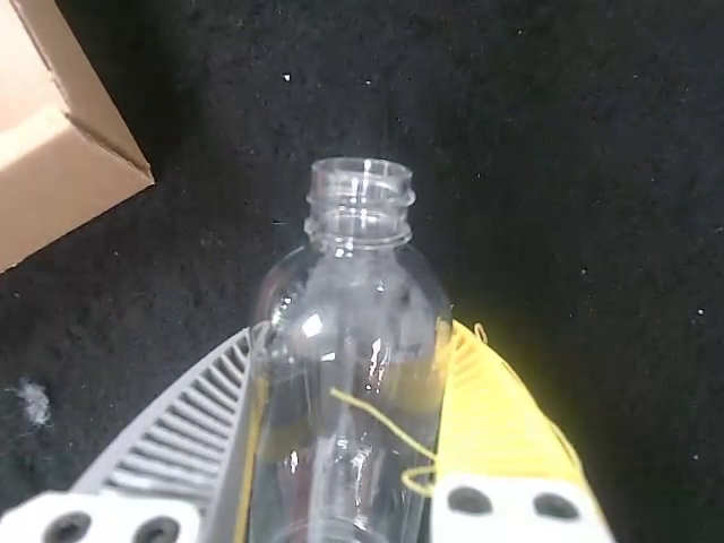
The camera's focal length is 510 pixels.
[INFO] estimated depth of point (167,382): 16.4 cm
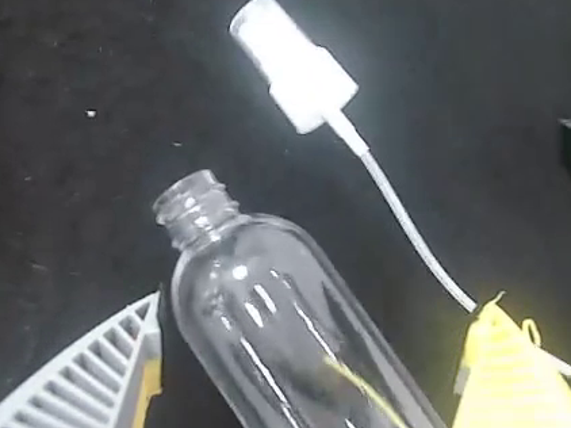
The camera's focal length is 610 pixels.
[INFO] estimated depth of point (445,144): 22.8 cm
